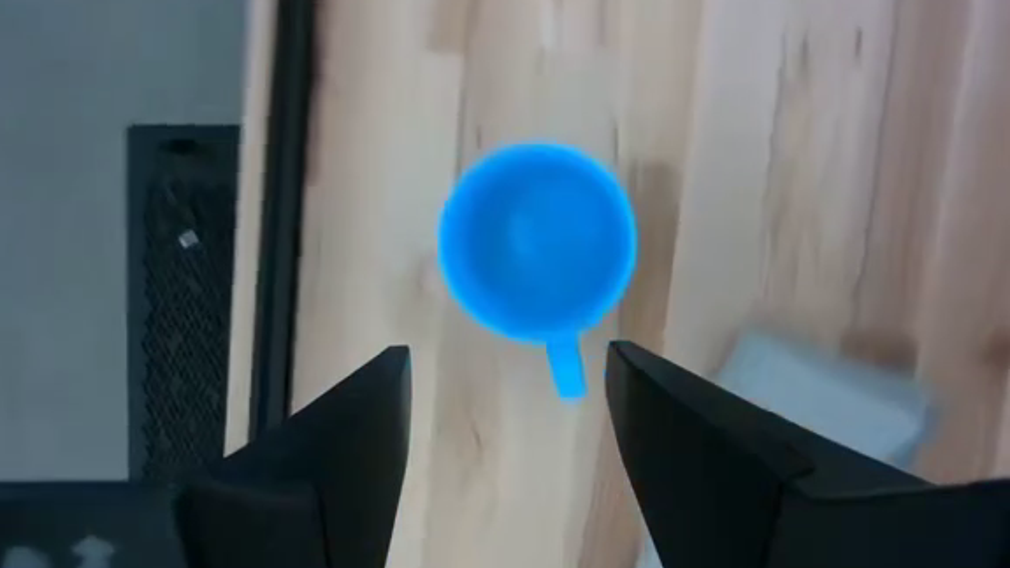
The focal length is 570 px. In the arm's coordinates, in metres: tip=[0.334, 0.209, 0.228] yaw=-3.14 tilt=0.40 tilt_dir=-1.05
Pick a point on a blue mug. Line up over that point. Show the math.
Blue mug: at (538, 241)
Going straight down, the gripper lands at: (547, 311)
Offset right in the image ≈ -0.009 m
Offset up in the image ≈ 0.035 m
Image right, in the arm's axes = (cos(yaw), sin(yaw)) = (cos(-3.14), sin(-3.14)) = (-1.000, -0.002)
Image up, in the arm's axes = (-sin(yaw), cos(yaw)) = (0.002, -1.000)
Move = offset right × image right + offset up × image up = -0.009 × (-1.000, -0.002) + 0.035 × (0.002, -1.000) = (0.009, -0.035) m
Goal = tip + move = (0.334, 0.209) + (0.009, -0.035) = (0.343, 0.174) m
Distance to move = √(0.009² + (-0.035)²) = 0.036 m
Lined up already (within 0.02 m)? 0.036 ≥ 0.02, so no
